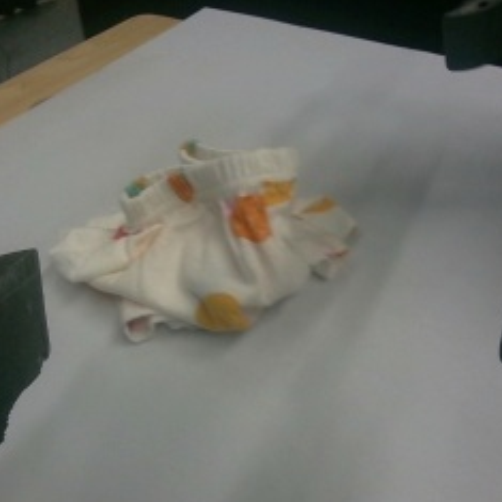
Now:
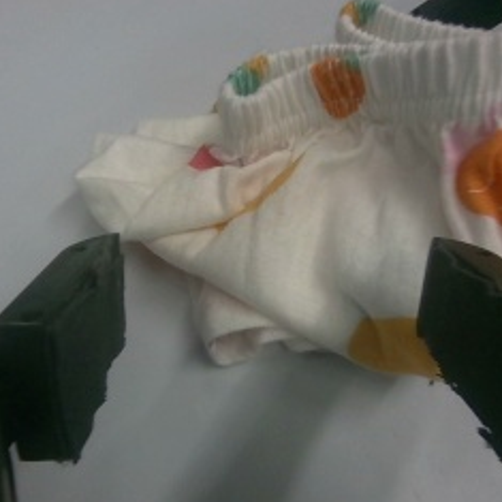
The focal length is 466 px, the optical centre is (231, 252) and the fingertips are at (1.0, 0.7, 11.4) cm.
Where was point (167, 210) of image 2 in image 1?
[98, 262]
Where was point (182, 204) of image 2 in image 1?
[106, 258]
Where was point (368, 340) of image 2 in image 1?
[203, 312]
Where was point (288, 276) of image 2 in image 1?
[161, 285]
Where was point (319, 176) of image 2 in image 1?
[174, 233]
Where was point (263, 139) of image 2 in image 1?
[149, 219]
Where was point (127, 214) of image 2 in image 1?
[76, 268]
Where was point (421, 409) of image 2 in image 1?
[249, 351]
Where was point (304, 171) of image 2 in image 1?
[165, 232]
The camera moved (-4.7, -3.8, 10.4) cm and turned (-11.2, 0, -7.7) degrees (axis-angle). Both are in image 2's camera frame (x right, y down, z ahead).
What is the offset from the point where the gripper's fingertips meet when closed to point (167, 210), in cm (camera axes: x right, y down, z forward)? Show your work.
Same point in image 1: (98, 262)
Lens distortion: small
Corrected for the turn = (98, 262) rotated by (11.2, 0, 7.7) degrees = (102, 152)
Shift in x = 102 - 167 = -65 px
Pixels from centre = 102 - 231 = -129 px
Depth = (focal length * move right - pixels from centre * move ahead) / shift = (466 * (-4.7) - (-129) * 10.4) / (-65) = (-2190.2 - (-1341.6)) / (-65) = -848.6 / (-65) = 13.1 cm
Right of the camera = (x - centre x) * depth / focal length = (167 - 231) * 13.1 / 466 = -1.8 cm
Down from the camera = (y - centre y) * depth / focal length = (210 - 252) * 13.1 / 466 = -1.2 cm
From the fingertips = (right, down, depth) - fingertips = (-1.8, -1.2, 13.1) - (1.0, 0.7, 11.4) = (-2.8, -1.9, 1.7) cm
Between the fingers? no
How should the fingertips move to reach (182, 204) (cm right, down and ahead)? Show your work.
Same point in image 1: (106, 258)
Lens distortion: small
Corrected for the turn = (106, 258) rotated by (11.2, 0, 7.7) degrees = (110, 149)
Shift in x = 110 - 182 = -72 px
Pixels from centre = 110 - 231 = -121 px
Depth = (focal length * move right - pixels from centre * move ahead) / shift = (466 * (-4.7) - (-121) * 10.4) / (-72) = (-2190.2 - (-1258.4)) / (-72) = -931.8 / (-72) = 12.9 cm
Right of the camera = (x - centre x) * depth / focal length = (182 - 231) * 12.9 / 466 = -1.4 cm
Down from the camera = (y - centre y) * depth / focal length = (204 - 252) * 12.9 / 466 = -1.3 cm
From the fingertips = (right, down, depth) - fingertips = (-1.4, -1.3, 12.9) - (1.0, 0.7, 11.4) = (-2.4, -2.0, 1.5) cm
Between the fingers? no
